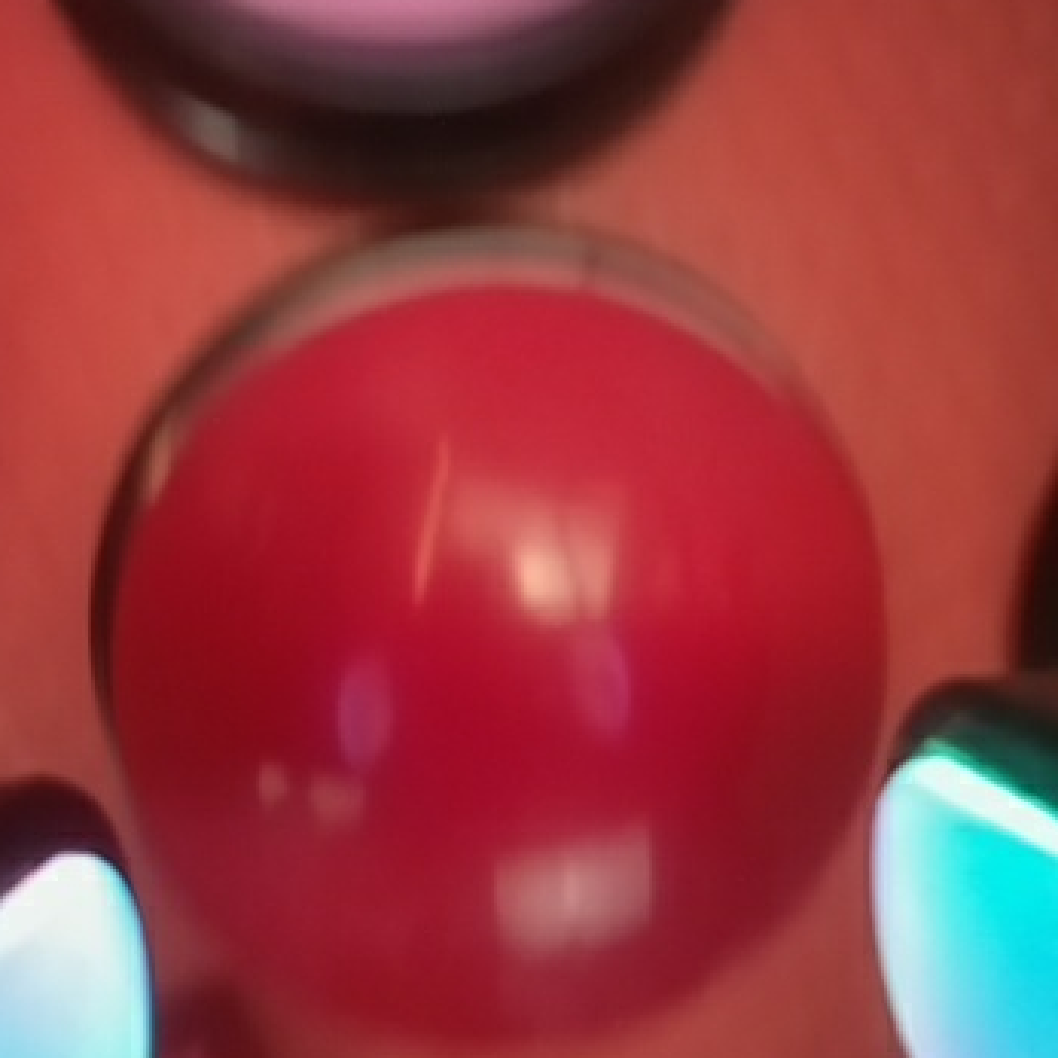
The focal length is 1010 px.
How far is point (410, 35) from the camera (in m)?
0.091
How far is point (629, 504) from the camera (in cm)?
8.6
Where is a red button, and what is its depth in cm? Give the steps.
Pixel: (498, 586)
Edge pixels: (108, 649), (882, 649)
Size in the image = 882 - 108 = 774 px
Physical size: about 7.0 cm
Depth = focal length * physical size / size in the image = 1010 * 7.0 / 774 = 9.1 cm
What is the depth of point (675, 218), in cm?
12.4
